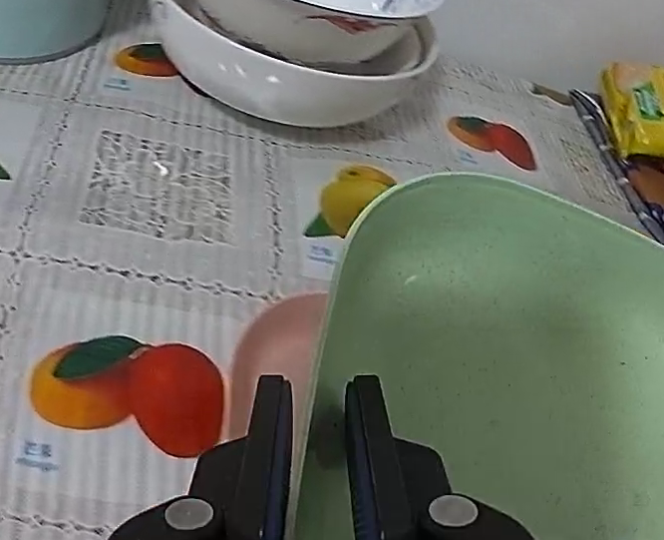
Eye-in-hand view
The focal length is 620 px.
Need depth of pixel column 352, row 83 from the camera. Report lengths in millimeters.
326 mm
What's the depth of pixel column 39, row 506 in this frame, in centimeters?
20.3 cm
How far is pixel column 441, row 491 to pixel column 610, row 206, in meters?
0.459 m
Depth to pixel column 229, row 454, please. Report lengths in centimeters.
9.7 cm
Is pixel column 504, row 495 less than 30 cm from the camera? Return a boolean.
true
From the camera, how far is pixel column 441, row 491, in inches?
3.5 in
